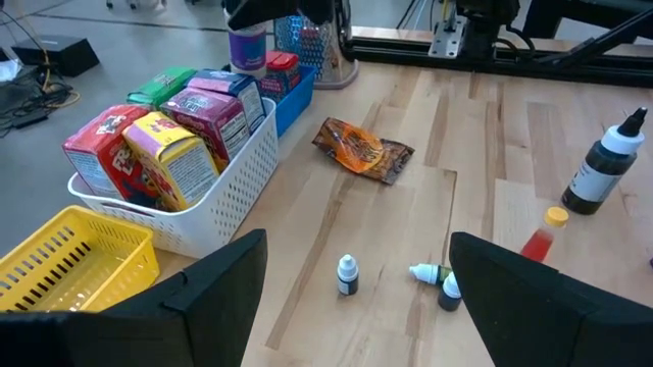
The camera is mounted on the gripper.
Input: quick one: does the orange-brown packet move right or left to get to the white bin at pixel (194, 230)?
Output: Left.
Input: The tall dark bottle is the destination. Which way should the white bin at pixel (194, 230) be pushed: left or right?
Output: Right.
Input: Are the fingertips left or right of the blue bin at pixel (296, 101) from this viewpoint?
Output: Right.
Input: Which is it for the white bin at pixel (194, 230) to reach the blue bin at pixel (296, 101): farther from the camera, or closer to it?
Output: Farther.
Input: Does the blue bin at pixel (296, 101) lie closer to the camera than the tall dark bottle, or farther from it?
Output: Farther.
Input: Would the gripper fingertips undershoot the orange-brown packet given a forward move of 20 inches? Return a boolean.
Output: False
